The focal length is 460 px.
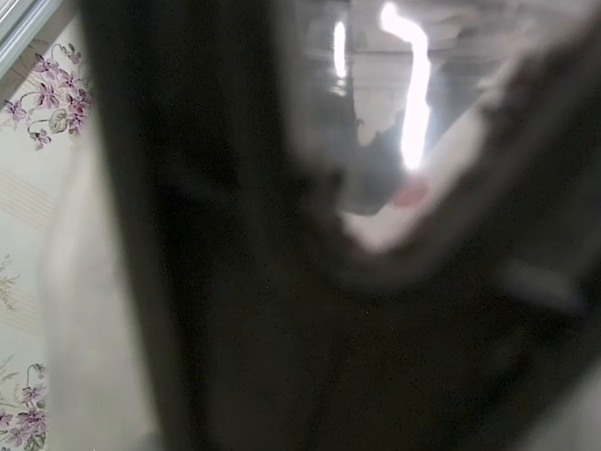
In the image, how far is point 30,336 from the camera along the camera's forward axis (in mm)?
575

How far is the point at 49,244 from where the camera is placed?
0.569 m

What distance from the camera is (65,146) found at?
0.561m

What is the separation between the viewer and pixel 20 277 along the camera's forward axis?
55.6 cm

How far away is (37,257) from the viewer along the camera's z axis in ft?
1.850

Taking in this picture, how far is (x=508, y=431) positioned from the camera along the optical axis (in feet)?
0.213

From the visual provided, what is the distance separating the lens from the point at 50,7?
487 millimetres

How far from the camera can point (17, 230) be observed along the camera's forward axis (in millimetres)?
545

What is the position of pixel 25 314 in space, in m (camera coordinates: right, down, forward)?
(-0.318, 0.096, 0.567)

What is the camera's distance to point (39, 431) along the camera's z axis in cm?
59.8
